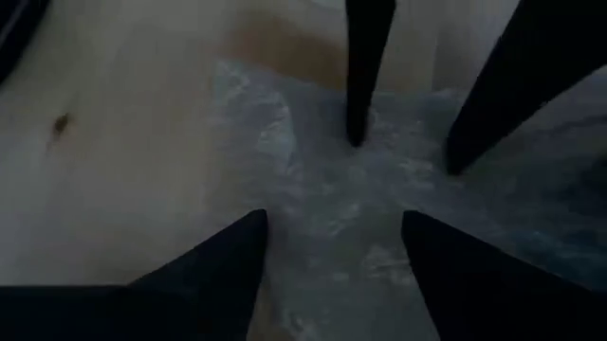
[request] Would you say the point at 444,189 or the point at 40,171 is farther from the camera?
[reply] The point at 444,189
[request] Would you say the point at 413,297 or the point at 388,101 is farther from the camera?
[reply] The point at 388,101
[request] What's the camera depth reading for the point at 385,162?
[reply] About 12.2cm
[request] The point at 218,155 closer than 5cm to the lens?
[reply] Nope
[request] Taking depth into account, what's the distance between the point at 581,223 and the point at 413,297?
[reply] About 7.8cm
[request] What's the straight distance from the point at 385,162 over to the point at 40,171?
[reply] About 12.2cm
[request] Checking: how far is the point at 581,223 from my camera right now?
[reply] About 12.2cm
